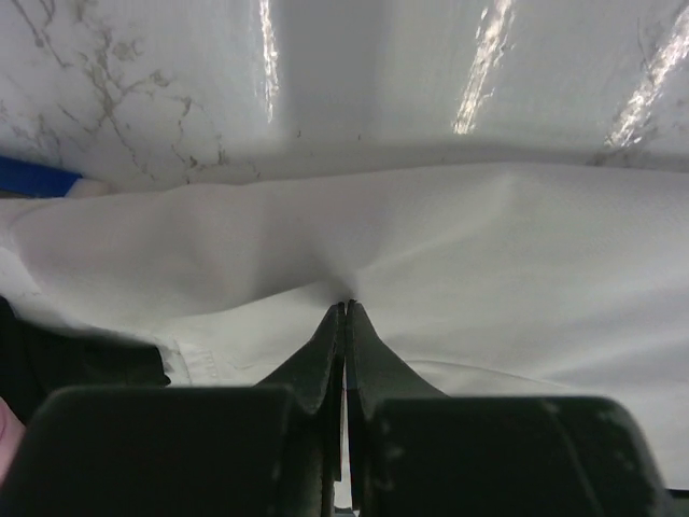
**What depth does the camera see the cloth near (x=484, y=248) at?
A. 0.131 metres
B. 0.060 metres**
A

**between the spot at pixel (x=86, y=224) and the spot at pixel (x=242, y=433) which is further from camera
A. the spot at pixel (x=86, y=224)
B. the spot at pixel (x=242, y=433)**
A

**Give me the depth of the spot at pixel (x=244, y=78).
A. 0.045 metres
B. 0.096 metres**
B

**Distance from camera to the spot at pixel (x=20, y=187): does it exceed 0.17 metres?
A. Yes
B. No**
B

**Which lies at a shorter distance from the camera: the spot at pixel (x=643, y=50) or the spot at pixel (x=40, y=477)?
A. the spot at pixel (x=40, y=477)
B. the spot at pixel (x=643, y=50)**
A

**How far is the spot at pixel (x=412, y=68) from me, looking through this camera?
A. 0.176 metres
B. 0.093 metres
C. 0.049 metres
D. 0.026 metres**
B

